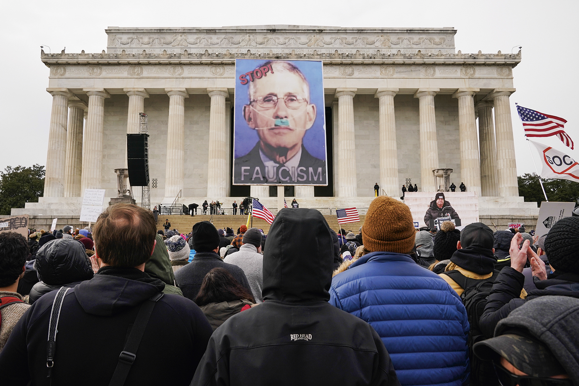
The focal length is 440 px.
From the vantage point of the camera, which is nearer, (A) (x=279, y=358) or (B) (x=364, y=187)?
(A) (x=279, y=358)

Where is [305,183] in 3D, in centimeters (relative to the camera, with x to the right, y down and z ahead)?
(61, -38, 1686)

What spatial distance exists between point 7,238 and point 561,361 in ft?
14.0

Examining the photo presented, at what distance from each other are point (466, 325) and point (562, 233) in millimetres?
993

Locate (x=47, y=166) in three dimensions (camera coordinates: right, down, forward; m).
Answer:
(-23.71, -2.55, 43.22)

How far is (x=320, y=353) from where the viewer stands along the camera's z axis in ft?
7.73

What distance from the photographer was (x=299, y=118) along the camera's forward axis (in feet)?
57.9

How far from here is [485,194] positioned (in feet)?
155

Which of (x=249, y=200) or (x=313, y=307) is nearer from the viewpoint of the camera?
(x=313, y=307)

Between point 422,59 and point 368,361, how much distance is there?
150 ft

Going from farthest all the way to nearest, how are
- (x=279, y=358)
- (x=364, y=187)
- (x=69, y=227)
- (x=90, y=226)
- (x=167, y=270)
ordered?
(x=364, y=187), (x=90, y=226), (x=69, y=227), (x=167, y=270), (x=279, y=358)

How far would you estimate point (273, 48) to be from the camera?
4794 centimetres

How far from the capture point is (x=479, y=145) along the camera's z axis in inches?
1933

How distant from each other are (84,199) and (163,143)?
25.4 meters

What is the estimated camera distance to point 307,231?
2510 mm

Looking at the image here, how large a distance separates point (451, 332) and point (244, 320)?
1.75 metres

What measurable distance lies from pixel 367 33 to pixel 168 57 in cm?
2172

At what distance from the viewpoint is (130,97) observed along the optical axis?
44.2m

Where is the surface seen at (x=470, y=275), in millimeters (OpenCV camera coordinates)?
(1922, 872, 4691)

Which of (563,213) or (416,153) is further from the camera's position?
(416,153)

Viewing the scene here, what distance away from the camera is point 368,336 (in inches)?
98.0

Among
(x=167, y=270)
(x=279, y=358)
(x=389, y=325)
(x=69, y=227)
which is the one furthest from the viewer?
(x=69, y=227)

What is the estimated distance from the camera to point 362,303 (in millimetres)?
3238
